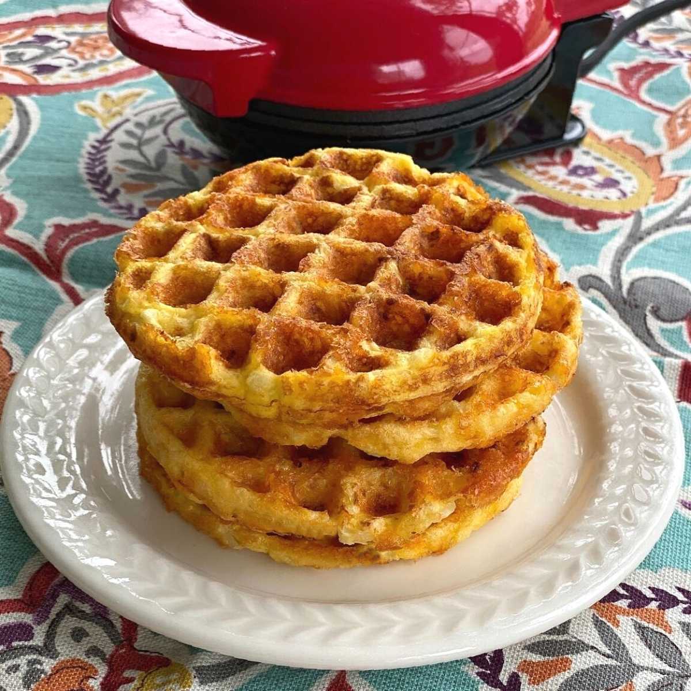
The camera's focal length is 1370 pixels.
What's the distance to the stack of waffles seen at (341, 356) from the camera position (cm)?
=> 30.4 centimeters
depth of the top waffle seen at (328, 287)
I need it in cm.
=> 32.8 centimeters
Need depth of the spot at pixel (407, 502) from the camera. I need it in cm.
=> 31.9 centimeters
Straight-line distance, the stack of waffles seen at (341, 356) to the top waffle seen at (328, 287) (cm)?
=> 2.9 centimeters
